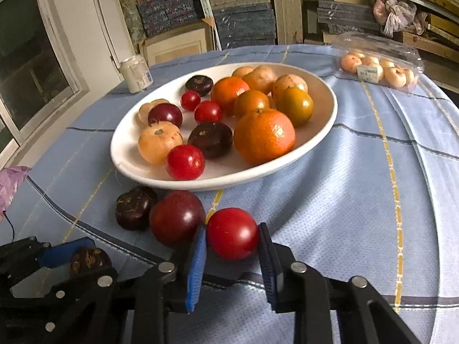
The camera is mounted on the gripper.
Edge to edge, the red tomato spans 1.2 in.
